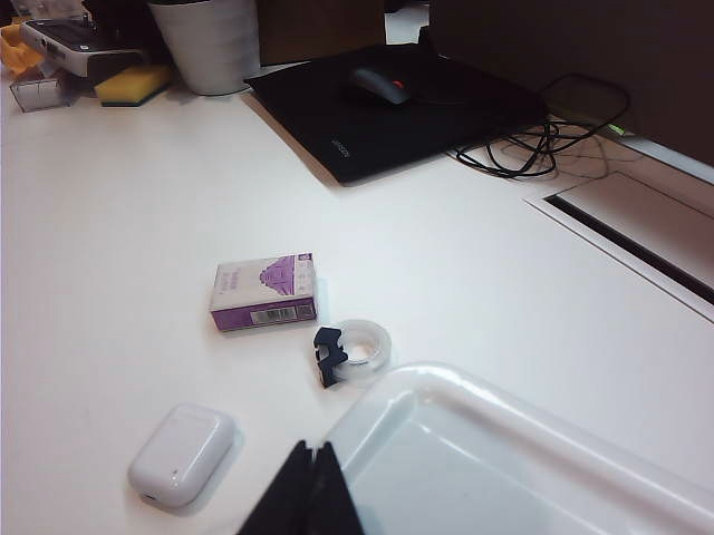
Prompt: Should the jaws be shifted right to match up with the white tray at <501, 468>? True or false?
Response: true

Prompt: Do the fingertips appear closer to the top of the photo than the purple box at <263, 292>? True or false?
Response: false

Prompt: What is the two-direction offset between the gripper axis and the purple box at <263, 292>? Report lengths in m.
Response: left by 0.067 metres; down by 0.124 metres

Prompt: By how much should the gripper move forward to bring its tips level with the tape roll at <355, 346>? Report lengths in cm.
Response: 19.9 centimetres

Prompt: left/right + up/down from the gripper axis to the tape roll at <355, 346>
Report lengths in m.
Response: left by 0.001 metres; down by 0.142 metres

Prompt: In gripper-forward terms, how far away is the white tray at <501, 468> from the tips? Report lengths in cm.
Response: 11.2 centimetres

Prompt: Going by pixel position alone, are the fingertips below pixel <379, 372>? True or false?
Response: true

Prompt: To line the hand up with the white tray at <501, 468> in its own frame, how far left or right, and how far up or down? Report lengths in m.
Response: right by 0.079 metres; down by 0.148 metres

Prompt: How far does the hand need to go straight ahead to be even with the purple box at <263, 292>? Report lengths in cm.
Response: 23.6 centimetres

